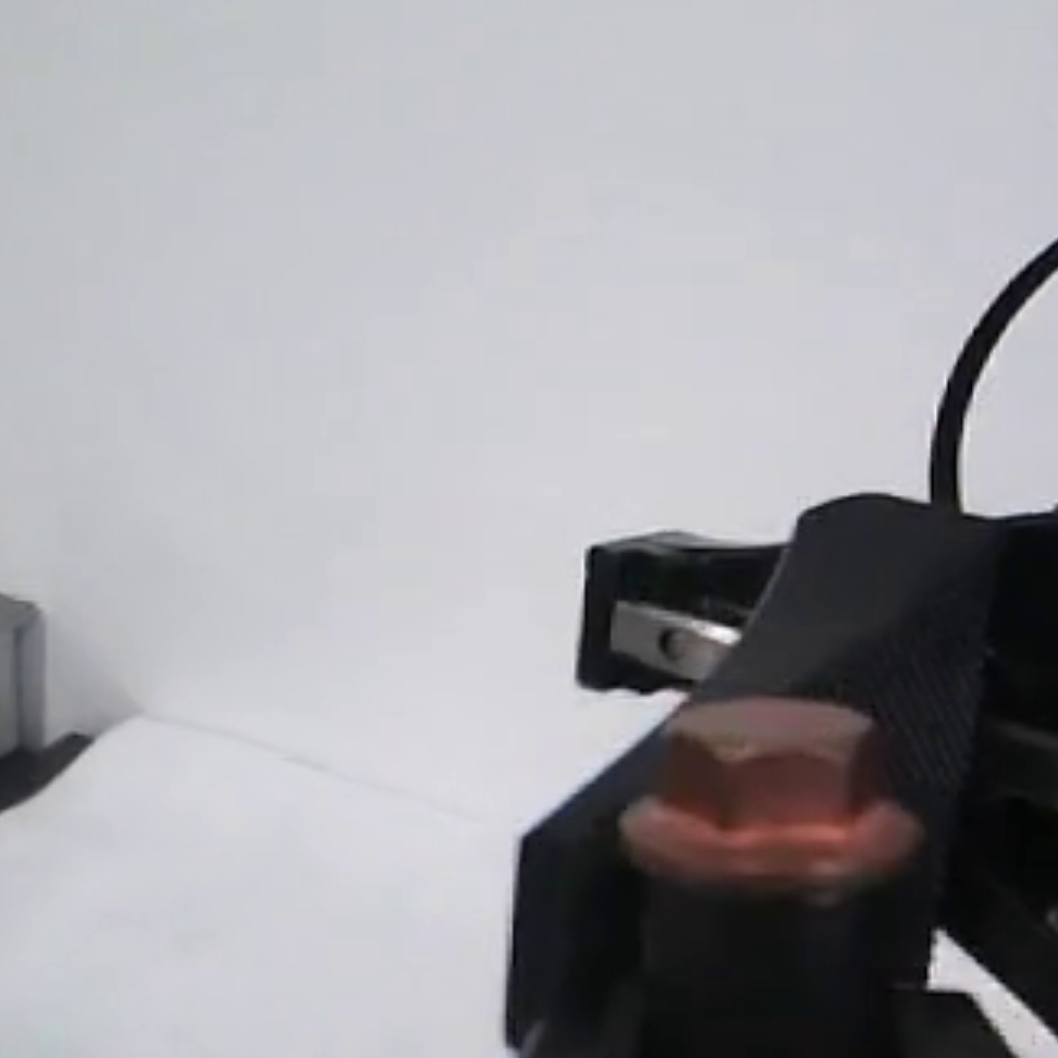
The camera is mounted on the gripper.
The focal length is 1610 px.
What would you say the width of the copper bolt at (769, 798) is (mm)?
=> roughly 16 mm
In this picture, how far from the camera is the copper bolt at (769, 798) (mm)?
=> 103 mm or so.
